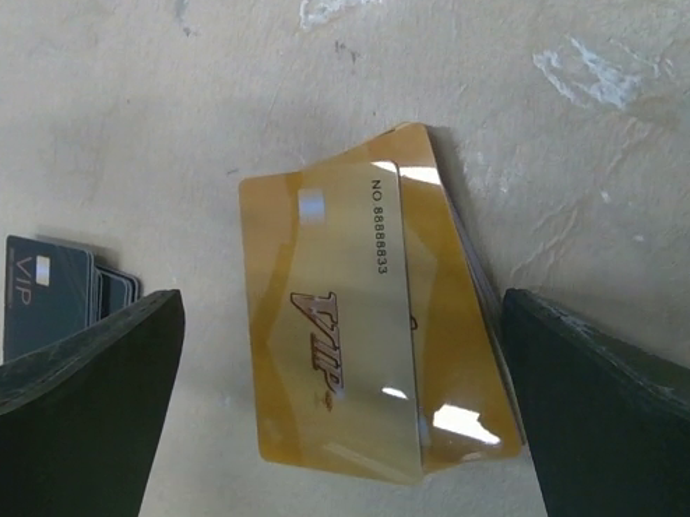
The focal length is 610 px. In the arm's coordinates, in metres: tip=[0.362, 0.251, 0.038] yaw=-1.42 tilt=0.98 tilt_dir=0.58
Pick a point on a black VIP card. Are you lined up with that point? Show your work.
Black VIP card: at (50, 292)
Where the gripper would land if lowered vertically: (373, 302)
Error right in the picture ≈ -0.143 m
Error up in the picture ≈ -0.005 m
Picture right, in the arm's axes = (cos(yaw), sin(yaw)) = (cos(-1.42), sin(-1.42)) = (0.150, -0.989)
Picture up, in the arm's axes = (-sin(yaw), cos(yaw)) = (0.989, 0.150)
Move = error right × picture right + error up × picture up = -0.143 × (0.150, -0.989) + (-0.005) × (0.989, 0.150) = (-0.026, 0.141) m
New position = tip + move = (0.362, 0.251) + (-0.026, 0.141) = (0.336, 0.392) m
Length of the move = √((-0.026)² + 0.141²) = 0.143 m
Lined up (within 0.02 m)? 0.143 ≥ 0.02, so no
